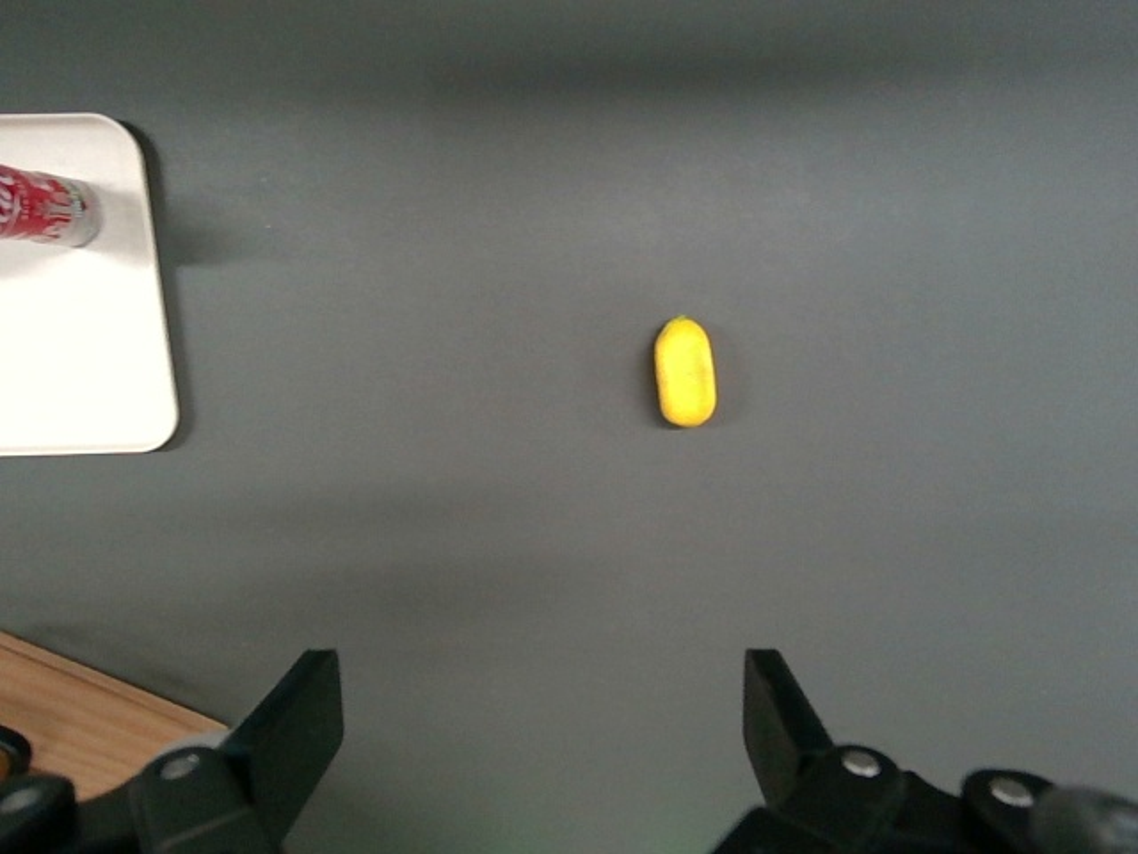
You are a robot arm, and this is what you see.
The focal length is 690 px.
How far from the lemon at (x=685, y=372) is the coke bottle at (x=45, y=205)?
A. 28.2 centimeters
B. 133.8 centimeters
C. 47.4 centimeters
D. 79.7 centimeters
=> C.
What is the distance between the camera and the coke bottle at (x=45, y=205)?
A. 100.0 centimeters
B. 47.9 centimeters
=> B.
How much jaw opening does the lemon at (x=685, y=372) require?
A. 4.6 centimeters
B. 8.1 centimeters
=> A.
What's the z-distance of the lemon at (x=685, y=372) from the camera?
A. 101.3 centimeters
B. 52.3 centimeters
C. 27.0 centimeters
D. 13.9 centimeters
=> B.
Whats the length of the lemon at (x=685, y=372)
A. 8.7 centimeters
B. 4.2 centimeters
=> A.
